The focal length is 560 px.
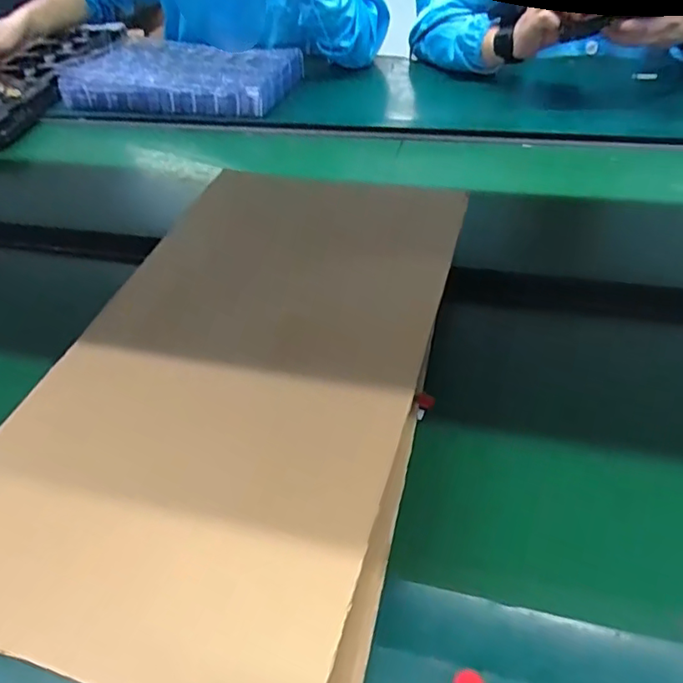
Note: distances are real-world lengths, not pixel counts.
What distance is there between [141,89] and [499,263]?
0.652 meters

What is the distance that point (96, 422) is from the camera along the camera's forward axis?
0.458 metres

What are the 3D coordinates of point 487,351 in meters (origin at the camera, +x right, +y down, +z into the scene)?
(0.206, 0.014, 0.793)

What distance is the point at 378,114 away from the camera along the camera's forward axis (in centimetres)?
108.3

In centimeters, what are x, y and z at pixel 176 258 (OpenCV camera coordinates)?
(-15.6, -7.9, 53.0)

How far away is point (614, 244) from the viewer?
3.055 ft

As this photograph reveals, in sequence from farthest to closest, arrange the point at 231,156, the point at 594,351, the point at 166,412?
the point at 231,156 > the point at 594,351 > the point at 166,412

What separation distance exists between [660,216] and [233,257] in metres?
0.709

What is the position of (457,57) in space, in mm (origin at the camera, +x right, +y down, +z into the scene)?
(192, -470, 924)

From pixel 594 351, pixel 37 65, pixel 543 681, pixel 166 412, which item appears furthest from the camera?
pixel 37 65

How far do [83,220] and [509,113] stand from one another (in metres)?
0.816

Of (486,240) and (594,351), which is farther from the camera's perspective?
(486,240)

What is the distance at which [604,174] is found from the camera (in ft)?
2.518

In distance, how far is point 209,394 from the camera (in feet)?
1.669

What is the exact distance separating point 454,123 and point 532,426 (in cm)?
59.0

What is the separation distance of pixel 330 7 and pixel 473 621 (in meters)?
0.889

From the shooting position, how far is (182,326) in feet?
1.645

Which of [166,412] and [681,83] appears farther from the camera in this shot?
[681,83]

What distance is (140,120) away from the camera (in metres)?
0.921

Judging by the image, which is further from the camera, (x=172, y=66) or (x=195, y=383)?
(x=172, y=66)

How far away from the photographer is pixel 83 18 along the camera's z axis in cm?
110.0

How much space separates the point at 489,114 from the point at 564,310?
17.53 inches

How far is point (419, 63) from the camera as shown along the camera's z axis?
1021 millimetres
